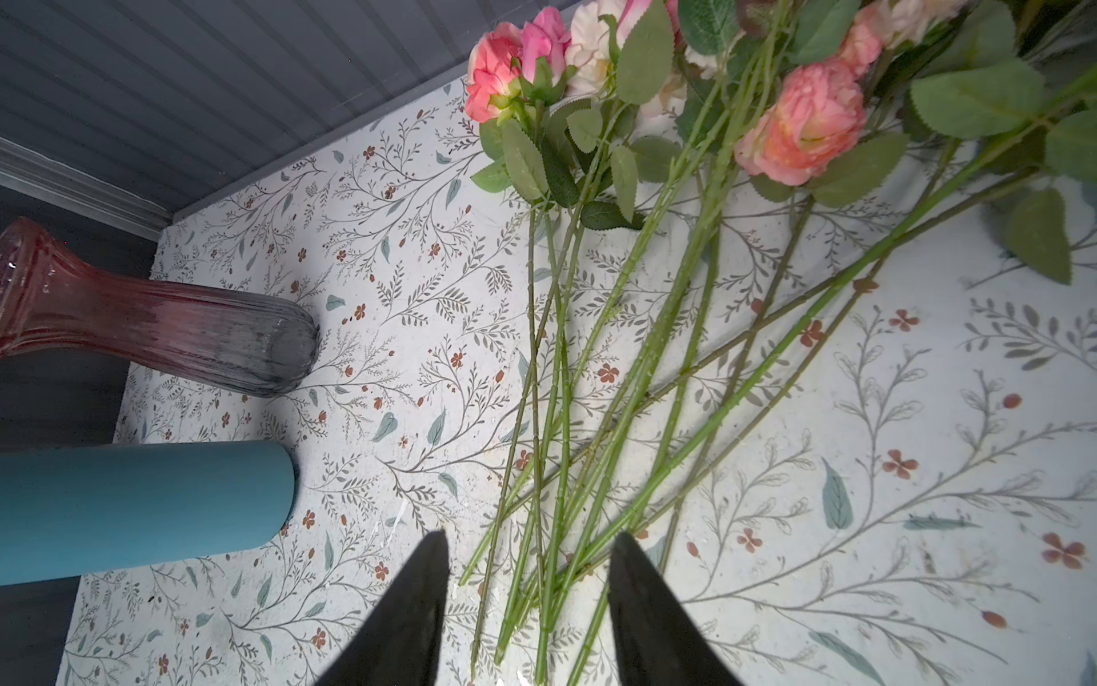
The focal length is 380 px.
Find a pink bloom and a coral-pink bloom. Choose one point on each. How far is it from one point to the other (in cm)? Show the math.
Pink bloom: at (809, 127), depth ≈ 21.9 cm
Coral-pink bloom: at (546, 39), depth ≈ 32.0 cm
Offset across the image ≈ 18.9 cm
Depth offset = 32.0 − 21.9 = 10.1 cm
Straight-line distance = √(offset across the image² + depth offset²) = √(18.9² + 10.1²) = 21.4 cm
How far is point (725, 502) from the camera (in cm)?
24.0
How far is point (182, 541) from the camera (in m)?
0.314
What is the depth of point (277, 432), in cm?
42.9
